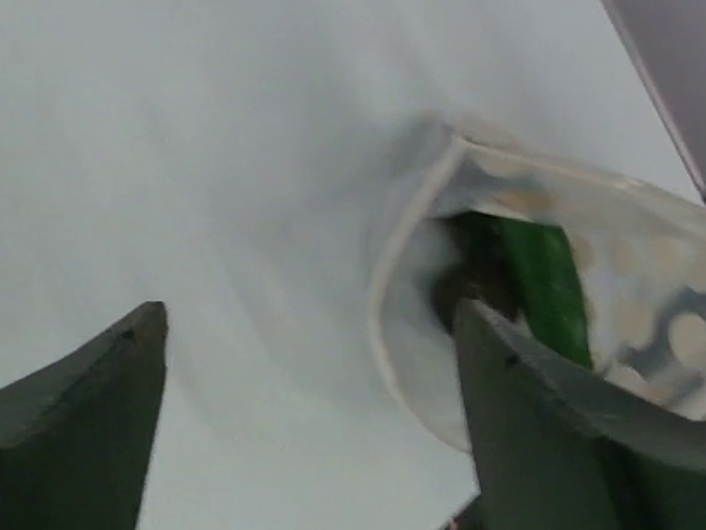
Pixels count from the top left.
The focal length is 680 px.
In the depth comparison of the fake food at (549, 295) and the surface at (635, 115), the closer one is the fake food at (549, 295).
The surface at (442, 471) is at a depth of 46.5 cm.
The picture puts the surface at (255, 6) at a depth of 44.7 cm.
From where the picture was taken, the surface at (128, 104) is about 39.5 cm away.
